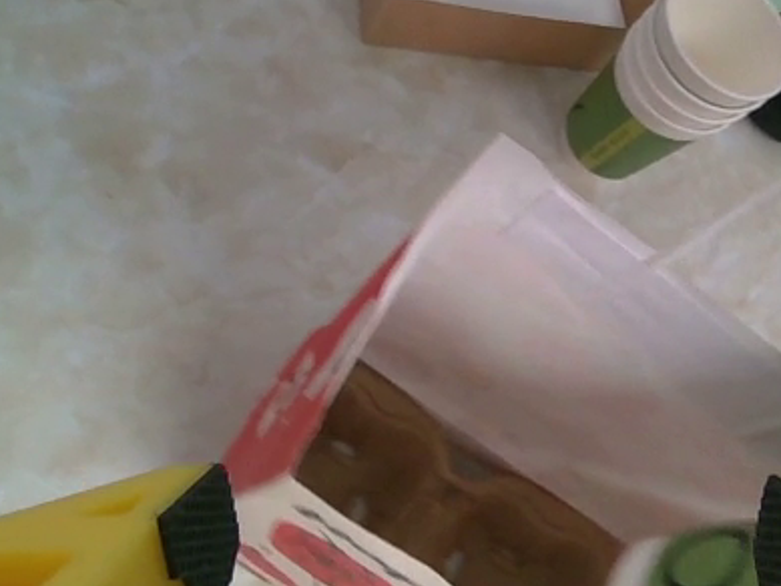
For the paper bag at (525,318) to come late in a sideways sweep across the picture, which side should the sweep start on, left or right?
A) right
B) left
B)

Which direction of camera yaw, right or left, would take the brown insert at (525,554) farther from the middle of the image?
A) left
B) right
A)

